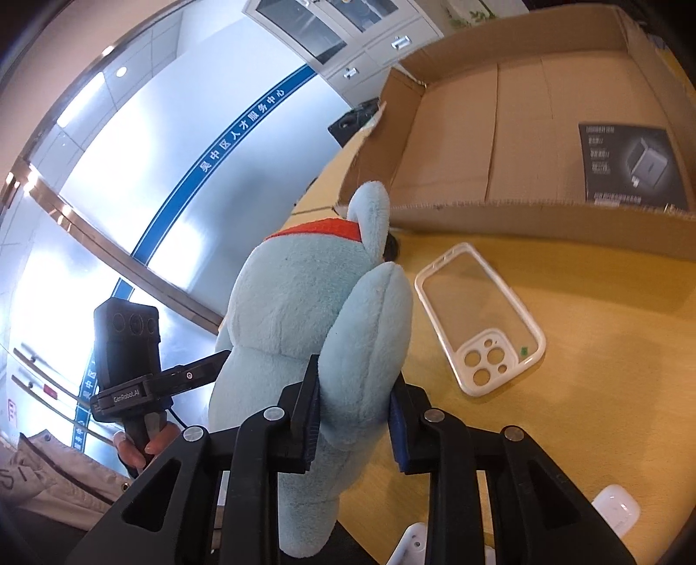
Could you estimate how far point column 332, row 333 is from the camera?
10.4cm

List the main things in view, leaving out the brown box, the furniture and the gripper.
Light blue plush toy, clear phone case with a white rim, small black printed box, white rounded objects, black handheld device

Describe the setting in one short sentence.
It is an indoor, office-like space with a light wooden tabletop and glossy panels marked with a blue stripe.

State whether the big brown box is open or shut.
Open at the top

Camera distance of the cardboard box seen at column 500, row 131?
25.0cm

